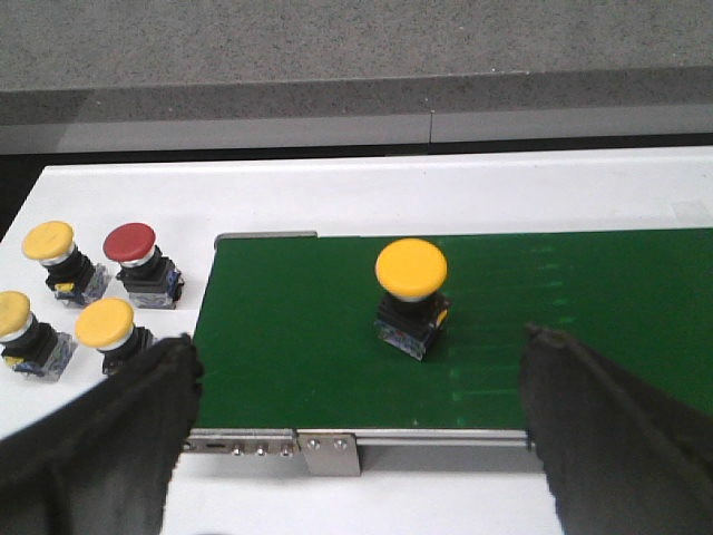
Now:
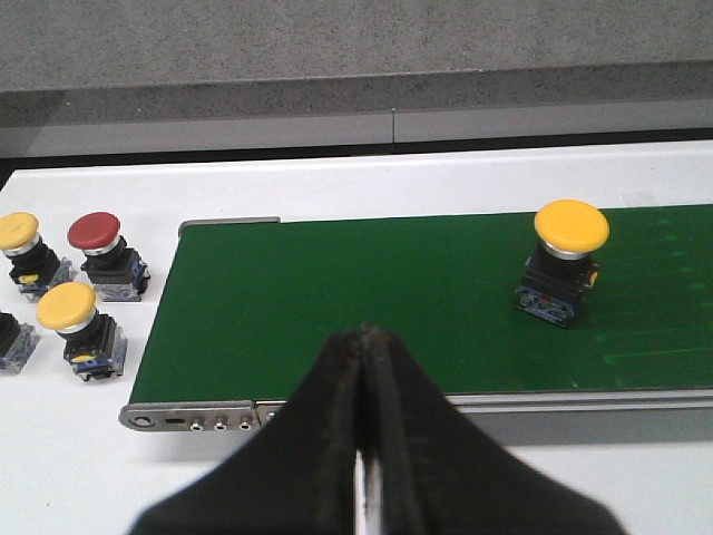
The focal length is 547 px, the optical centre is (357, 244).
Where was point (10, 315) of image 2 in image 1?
[47, 325]
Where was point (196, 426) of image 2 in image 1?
[237, 452]
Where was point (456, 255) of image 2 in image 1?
[501, 278]
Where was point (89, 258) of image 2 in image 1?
[125, 268]
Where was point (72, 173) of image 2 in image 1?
[103, 170]
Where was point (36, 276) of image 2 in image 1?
[72, 285]
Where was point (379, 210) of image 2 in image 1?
[415, 216]
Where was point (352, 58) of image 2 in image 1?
[391, 56]
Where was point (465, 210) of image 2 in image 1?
[505, 218]
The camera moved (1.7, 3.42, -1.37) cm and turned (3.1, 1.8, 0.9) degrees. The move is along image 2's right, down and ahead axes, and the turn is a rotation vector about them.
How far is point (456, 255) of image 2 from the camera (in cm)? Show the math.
In image 1: (501, 278)
Lens distortion: small
Without the rotation = (501, 278) rotated by (-3.1, -1.8, -0.9) degrees = (484, 305)
Disparity in y = 305 − 255 = 50 px
Pixels from centre = 305 − 244 = 61 px
Depth = (focal length × move down − pixels from centre × move ahead) ÷ disparity = (547 × 3.42 − 61 × (-1.37)) ÷ 50 = (1870.74 − (-83.57)) ÷ 50 = 1954.31 ÷ 50 = 39.1 cm
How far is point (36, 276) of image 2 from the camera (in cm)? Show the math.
In image 1: (72, 285)
Lens distortion: small
Without the rotation = (72, 285) rotated by (-3.1, -1.8, -0.9) degrees = (49, 321)
Disparity in y = 321 − 276 = 45 px
Pixels from centre = 321 − 244 = 77 px
Depth = (focal length × move down − pixels from centre × move ahead) ÷ disparity = (547 × 3.42 − 77 × (-1.37)) ÷ 45 = (1870.74 − (-105.49)) ÷ 45 = 1976.23 ÷ 45 = 43.9 cm
